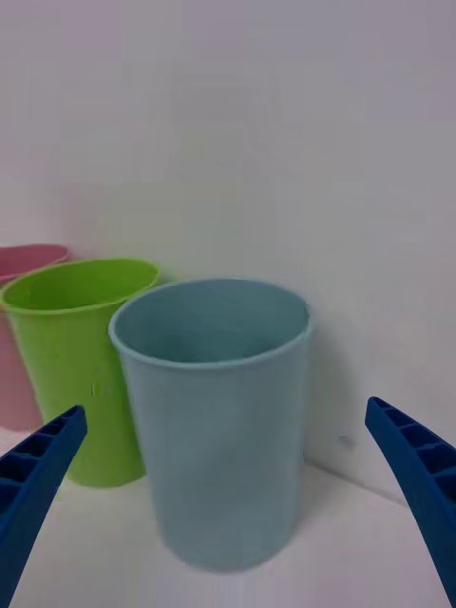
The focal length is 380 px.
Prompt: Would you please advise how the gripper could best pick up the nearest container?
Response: Grip its rim gently, keeping it upright

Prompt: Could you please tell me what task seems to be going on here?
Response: The gripper seems to be approaching a row of open containers, perhaps to pick one up or drop something in.

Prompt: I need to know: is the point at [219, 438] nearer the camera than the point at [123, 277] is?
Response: Yes

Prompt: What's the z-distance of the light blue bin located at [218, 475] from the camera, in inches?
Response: 11.3 inches

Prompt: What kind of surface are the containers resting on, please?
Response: A plain white surface beside a white wall

